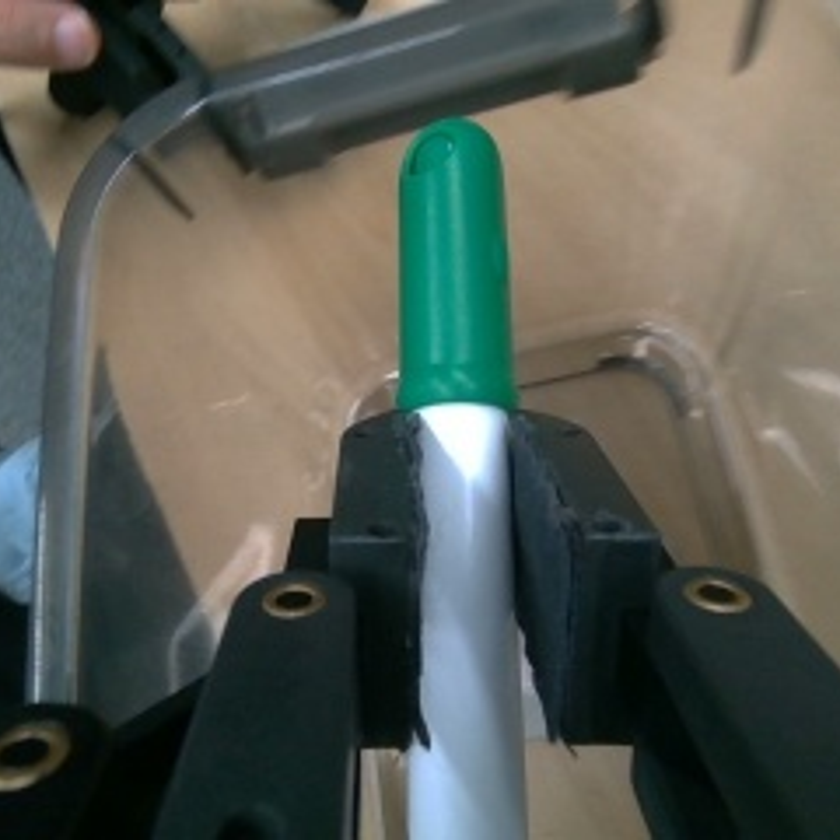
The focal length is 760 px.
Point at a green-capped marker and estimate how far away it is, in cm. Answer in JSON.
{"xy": [453, 218], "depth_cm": 10.6}
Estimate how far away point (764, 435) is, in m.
0.235
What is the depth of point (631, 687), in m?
0.074
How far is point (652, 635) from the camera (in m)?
0.069
